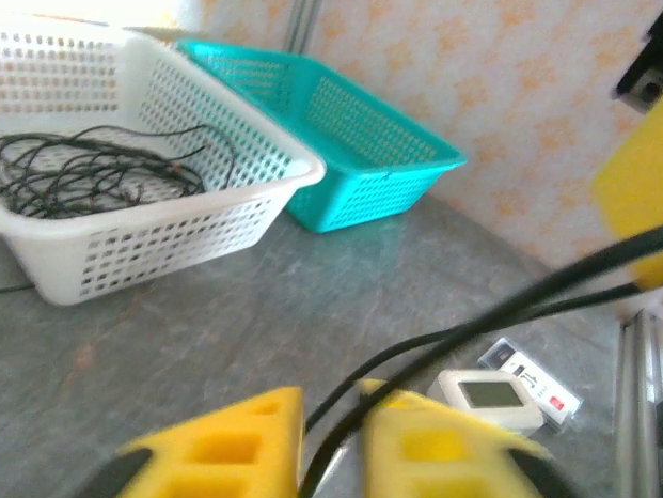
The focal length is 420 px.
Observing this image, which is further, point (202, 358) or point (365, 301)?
point (365, 301)

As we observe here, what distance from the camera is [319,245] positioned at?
473 millimetres

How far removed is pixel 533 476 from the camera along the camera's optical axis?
5.6 centimetres

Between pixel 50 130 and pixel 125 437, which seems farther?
pixel 50 130

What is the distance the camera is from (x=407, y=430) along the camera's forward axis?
7.1cm

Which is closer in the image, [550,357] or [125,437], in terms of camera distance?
[125,437]

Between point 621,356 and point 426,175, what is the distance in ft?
1.065

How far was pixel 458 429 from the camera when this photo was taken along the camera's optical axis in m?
0.069

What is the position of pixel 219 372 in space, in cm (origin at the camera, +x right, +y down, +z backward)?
(-8.2, 9.0, -30.5)

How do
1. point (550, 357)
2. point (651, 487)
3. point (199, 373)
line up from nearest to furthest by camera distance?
point (199, 373)
point (651, 487)
point (550, 357)

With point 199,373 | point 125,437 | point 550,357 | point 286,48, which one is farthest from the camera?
point 286,48

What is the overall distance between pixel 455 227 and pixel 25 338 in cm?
53.4

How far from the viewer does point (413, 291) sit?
46.6 centimetres

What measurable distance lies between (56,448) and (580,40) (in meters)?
0.717

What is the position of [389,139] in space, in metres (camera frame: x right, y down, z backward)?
(0.086, -0.164, -0.630)

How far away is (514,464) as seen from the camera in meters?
0.059

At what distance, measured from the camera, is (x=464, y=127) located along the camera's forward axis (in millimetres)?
690

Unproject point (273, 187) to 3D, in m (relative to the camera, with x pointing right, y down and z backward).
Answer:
(-0.045, -0.047, -0.324)

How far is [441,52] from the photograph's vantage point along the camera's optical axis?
67.2 cm

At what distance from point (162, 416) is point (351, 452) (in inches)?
5.10

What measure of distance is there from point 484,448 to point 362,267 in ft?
1.331

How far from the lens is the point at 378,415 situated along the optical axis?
74 millimetres

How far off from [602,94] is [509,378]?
1.449 ft
